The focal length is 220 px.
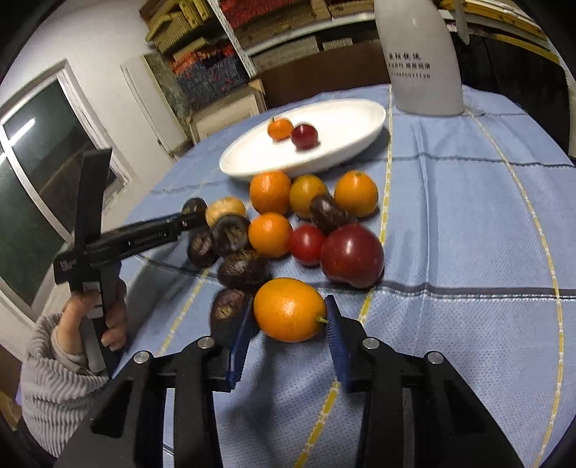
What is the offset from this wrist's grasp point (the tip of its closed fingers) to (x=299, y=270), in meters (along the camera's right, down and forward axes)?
(0.006, -0.017, 0.040)

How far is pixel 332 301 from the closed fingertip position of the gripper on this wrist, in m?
0.029

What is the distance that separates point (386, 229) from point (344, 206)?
0.038 metres

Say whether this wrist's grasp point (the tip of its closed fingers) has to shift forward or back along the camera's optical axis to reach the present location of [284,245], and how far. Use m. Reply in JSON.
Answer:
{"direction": "forward", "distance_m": 0.041}

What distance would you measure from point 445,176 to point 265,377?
0.232m

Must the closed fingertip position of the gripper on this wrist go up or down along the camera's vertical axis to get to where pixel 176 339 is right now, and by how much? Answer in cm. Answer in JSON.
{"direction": "down", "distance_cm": 4.8}

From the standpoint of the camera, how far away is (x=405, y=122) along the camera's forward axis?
27.4 centimetres

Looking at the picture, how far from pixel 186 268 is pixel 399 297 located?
21.3cm

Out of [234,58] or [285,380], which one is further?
[234,58]

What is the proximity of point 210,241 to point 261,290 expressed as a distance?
10.9cm

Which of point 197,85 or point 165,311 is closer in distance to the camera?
point 165,311

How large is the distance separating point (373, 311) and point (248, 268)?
88 mm

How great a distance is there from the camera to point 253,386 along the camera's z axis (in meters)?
0.119

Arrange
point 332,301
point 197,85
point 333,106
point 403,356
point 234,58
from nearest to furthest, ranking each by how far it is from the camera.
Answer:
1. point 403,356
2. point 332,301
3. point 333,106
4. point 234,58
5. point 197,85

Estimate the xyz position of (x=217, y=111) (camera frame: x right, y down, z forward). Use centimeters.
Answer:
(-46.4, -86.0, 118.3)

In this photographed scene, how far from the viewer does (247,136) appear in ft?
1.215

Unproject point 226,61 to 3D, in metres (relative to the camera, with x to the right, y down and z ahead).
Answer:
(-0.396, -1.163, 1.003)

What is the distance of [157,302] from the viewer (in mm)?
212

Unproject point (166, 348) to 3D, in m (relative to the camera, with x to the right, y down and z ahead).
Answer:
(-0.113, 0.094, 0.164)

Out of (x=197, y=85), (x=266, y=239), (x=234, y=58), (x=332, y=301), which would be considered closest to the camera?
(x=332, y=301)

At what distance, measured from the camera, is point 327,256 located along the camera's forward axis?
130 millimetres

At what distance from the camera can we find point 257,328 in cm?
14.2

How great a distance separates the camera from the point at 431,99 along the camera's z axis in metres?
0.243

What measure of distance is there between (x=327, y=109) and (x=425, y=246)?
331 millimetres

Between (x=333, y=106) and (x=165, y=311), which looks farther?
(x=333, y=106)

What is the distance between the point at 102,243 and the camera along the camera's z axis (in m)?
0.123

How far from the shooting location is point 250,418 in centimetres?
10.3
